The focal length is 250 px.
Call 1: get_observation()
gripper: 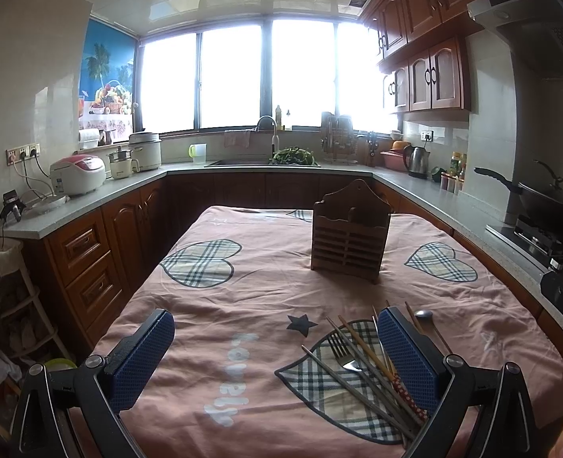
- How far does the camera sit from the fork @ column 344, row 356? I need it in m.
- Around 0.29 m
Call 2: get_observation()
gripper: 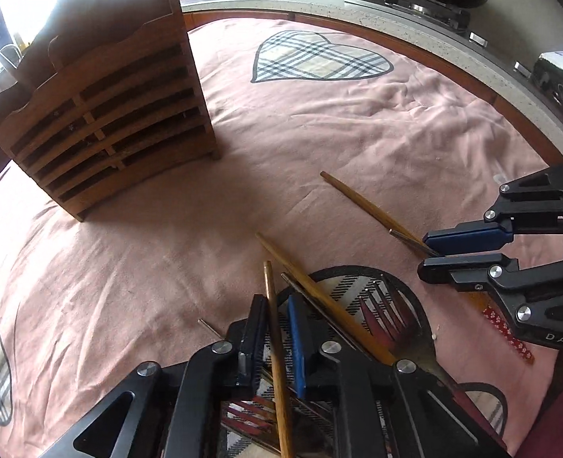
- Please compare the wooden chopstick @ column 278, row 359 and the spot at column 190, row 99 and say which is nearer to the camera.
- The wooden chopstick @ column 278, row 359
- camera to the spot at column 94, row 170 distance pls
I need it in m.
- Around 0.14 m
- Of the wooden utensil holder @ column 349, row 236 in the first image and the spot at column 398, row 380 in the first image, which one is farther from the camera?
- The wooden utensil holder @ column 349, row 236 in the first image
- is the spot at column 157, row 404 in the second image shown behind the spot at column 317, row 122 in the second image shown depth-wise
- No
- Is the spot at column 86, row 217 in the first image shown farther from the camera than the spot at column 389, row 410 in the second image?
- Yes
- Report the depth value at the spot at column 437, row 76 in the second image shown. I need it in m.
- Around 0.25 m
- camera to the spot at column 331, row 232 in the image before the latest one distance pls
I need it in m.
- Around 0.46 m
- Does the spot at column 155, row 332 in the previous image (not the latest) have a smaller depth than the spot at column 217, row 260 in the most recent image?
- Yes
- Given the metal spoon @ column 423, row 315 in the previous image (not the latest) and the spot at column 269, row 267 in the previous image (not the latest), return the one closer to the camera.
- The metal spoon @ column 423, row 315 in the previous image (not the latest)
